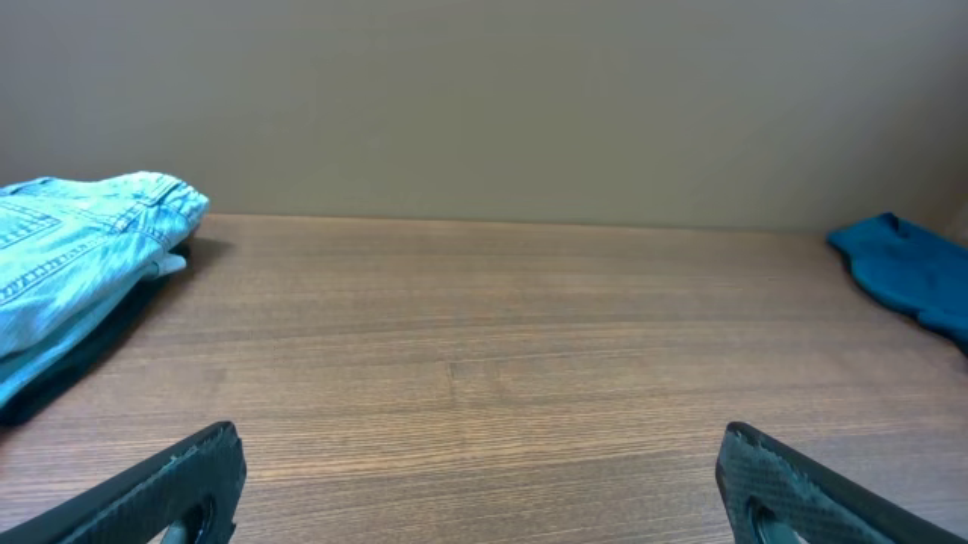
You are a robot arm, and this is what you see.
how far ahead along the gripper direction is the denim located at (93, 233)
Reply in plain English. Approximately 28.6 centimetres.
Do we move right or left to line up with the denim located at (93, 233)? Reply in plain English. left
